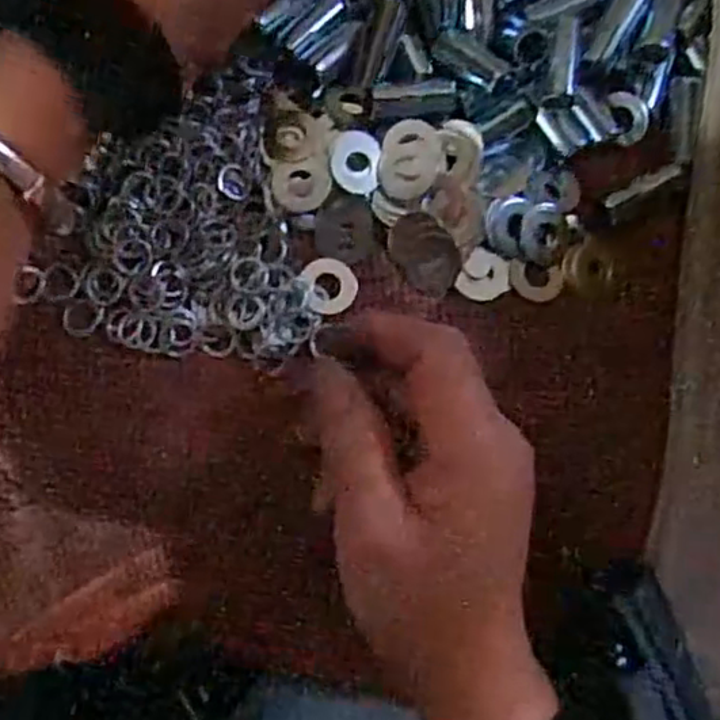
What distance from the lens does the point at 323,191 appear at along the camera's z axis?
1.002 ft

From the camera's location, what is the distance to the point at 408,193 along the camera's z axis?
310 millimetres

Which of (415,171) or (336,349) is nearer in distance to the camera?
(336,349)

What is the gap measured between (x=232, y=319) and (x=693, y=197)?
0.182 m

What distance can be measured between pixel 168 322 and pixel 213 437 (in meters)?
0.046

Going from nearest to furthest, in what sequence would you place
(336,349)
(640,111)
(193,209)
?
(336,349) → (193,209) → (640,111)

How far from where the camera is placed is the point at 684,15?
1.074 feet

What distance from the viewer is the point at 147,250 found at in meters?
0.292

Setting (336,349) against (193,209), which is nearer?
(336,349)

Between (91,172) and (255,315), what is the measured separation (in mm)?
79

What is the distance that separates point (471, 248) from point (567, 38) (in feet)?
0.285

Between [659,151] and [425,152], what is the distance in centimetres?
9.3

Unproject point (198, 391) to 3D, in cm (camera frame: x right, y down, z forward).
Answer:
(-6.0, 1.1, 30.1)

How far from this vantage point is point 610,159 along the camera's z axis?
0.324 metres

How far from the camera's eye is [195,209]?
0.294m

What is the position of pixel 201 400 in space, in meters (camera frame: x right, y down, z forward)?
(-0.059, 0.015, 0.301)

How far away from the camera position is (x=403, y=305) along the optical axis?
0.311 metres

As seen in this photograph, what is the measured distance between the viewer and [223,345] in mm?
299

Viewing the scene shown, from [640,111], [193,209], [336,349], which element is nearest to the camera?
[336,349]

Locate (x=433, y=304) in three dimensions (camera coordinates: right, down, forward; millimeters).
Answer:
(27, -21, 313)

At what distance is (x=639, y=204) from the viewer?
322 mm

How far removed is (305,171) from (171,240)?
5.6 cm
